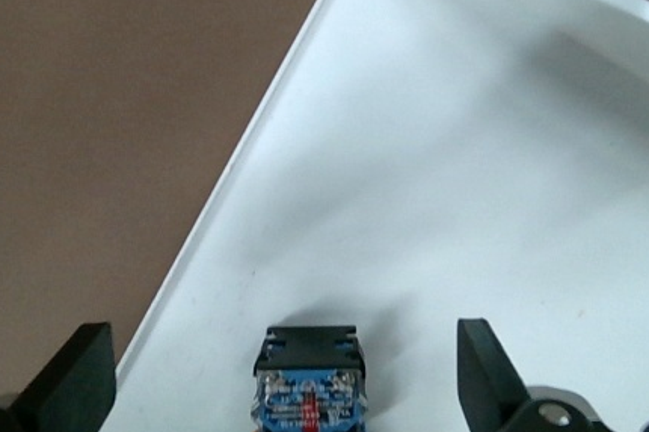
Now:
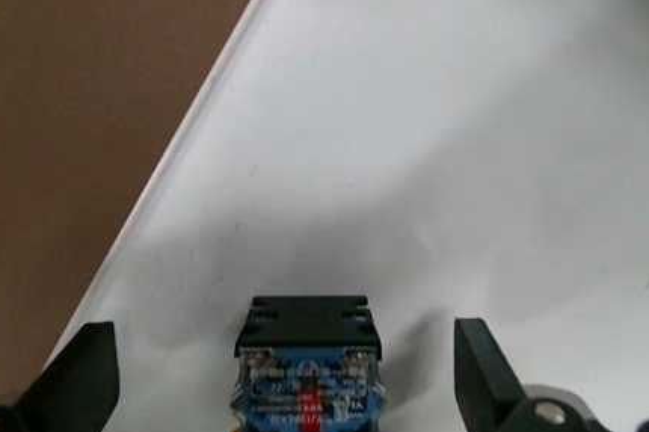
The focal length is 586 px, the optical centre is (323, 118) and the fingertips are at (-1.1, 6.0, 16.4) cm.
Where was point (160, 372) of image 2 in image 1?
[194, 389]
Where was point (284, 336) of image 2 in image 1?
[290, 361]
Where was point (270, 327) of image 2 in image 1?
[280, 353]
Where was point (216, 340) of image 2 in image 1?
[238, 364]
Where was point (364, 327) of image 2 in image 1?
[351, 353]
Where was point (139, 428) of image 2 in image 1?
out of view
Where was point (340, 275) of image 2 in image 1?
[334, 311]
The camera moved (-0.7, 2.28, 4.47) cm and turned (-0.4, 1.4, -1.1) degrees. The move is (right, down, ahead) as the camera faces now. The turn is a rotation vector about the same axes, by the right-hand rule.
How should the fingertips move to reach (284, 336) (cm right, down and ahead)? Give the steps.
In image 1: (290, 361)
Lens distortion: small
Without the rotation = (290, 361) rotated by (0.4, -1.4, 1.1) degrees = (271, 356)
Shift in y = 356 - 336 = 20 px
Pixels from centre = 356 - 118 = 238 px
Depth = (focal length × move down - pixels from centre × move ahead) / shift = (586 × 2.28 - 238 × 4.47) / 20 = (1336.08 - 1063.86) / 20 = 272.22 / 20 = 13.6 cm
Right of the camera = (x - centre x) × depth / focal length = (284 - 323) × 13.6 / 586 = -0.9 cm
Down from the camera = (y - centre y) × depth / focal length = (336 - 118) × 13.6 / 586 = 5.1 cm
From the fingertips = (right, down, depth) - fingertips = (-0.9, 5.1, 13.6) - (-1.1, 6.0, 16.4) = (0.2, -0.9, -2.8) cm
Is that point where the fingertips would close? maybe
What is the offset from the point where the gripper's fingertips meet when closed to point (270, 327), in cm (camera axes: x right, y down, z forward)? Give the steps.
In image 1: (280, 353)
Lens distortion: small
Without the rotation = (280, 353) rotated by (0.4, -1.4, 1.1) degrees = (261, 348)
Shift in y = 348 - 327 = 21 px
Pixels from centre = 348 - 118 = 230 px
Depth = (focal length × move down - pixels from centre × move ahead) / shift = (586 × 2.28 - 230 × 4.47) / 21 = (1336.08 - 1028.1) / 21 = 307.98 / 21 = 14.7 cm
Right of the camera = (x - centre x) × depth / focal length = (270 - 323) × 14.7 / 586 = -1.3 cm
Down from the camera = (y - centre y) × depth / focal length = (327 - 118) × 14.7 / 586 = 5.2 cm
From the fingertips = (right, down, depth) - fingertips = (-1.3, 5.2, 14.7) - (-1.1, 6.0, 16.4) = (-0.2, -0.8, -1.7) cm
Is that point where the fingertips would close? yes
